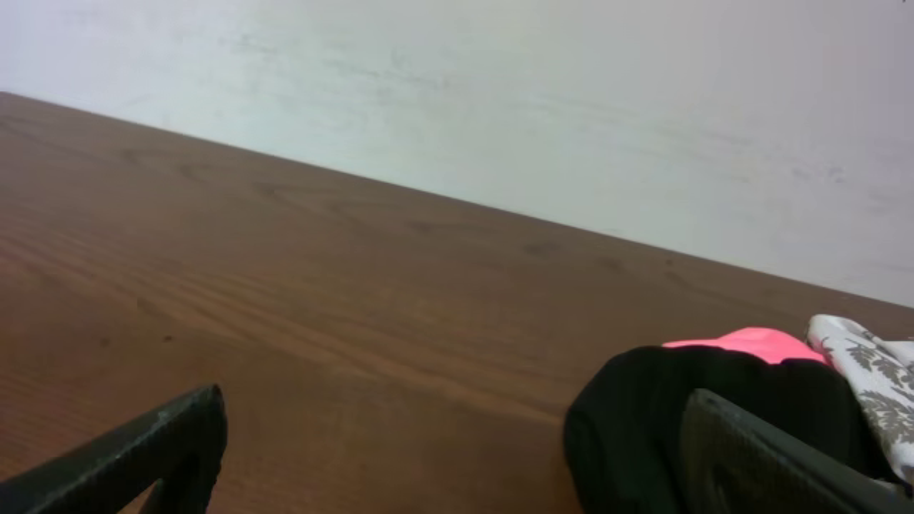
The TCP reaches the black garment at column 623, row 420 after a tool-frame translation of 10.2 cm right, 13.5 cm down and 14.0 cm forward.
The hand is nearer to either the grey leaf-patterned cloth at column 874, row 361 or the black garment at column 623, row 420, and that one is the black garment.
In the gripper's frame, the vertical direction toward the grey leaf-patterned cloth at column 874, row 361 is down.
